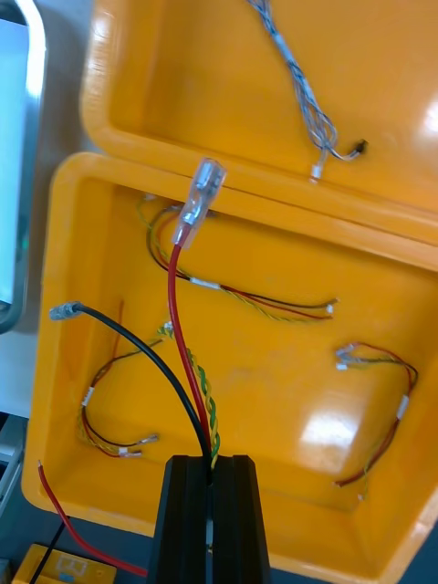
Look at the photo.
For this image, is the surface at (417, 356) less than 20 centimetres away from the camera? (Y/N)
N

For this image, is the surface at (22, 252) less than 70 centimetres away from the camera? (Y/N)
Y

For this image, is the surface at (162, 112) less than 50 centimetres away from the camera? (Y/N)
Y

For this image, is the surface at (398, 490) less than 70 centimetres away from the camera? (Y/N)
Y

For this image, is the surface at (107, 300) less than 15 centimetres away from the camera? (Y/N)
N

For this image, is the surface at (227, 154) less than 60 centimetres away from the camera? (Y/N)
Y

